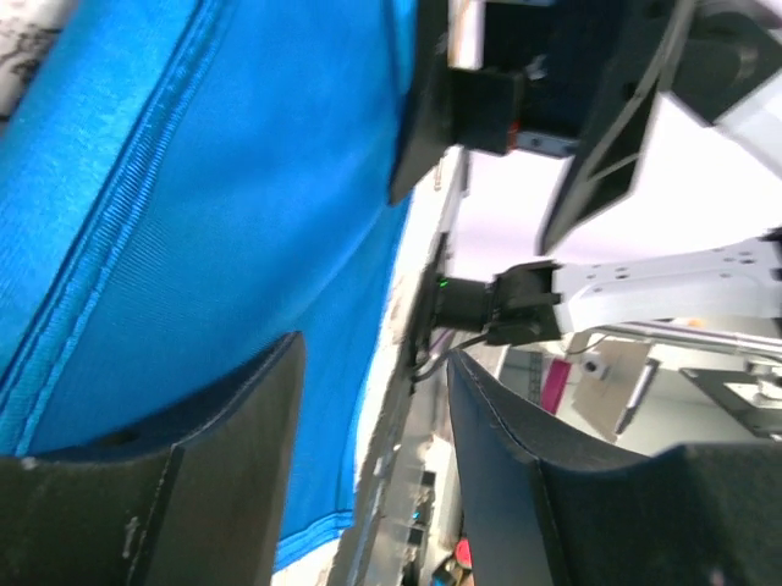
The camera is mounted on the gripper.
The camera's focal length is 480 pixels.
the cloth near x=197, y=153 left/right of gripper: left
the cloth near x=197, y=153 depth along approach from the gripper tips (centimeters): 1.0
